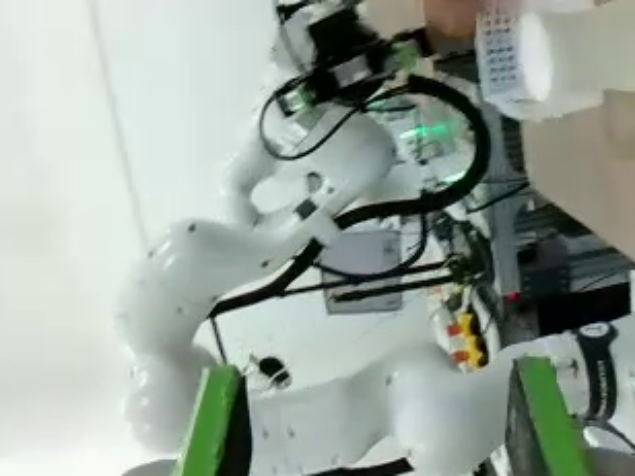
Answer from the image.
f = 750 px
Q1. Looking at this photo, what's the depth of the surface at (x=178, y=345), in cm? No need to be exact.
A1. Around 89cm.

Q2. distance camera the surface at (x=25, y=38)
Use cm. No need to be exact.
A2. Around 404cm.

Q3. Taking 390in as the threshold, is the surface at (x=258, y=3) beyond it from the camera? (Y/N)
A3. N.

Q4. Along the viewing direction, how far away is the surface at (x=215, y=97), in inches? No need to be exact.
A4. Around 166in.

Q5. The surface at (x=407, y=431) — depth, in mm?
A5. Around 856mm.

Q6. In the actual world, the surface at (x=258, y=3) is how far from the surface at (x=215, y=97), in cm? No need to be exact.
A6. Around 60cm.

